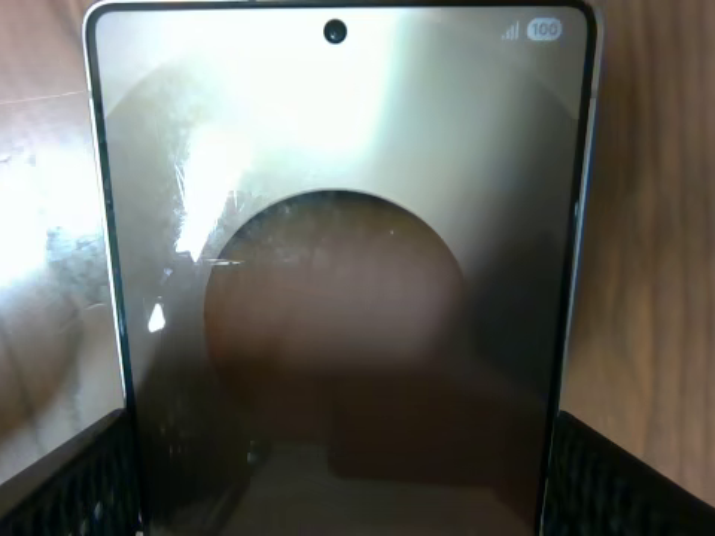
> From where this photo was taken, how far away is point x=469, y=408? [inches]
Approximately 3.5 inches.
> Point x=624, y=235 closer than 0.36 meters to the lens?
yes
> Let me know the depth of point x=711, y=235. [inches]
Somewhere near 8.9 inches.
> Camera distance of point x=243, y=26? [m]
Depth: 0.076 meters.
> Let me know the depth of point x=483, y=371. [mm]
Close to 88 millimeters.
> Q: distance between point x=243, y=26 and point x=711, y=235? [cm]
Approximately 23.6 centimeters.
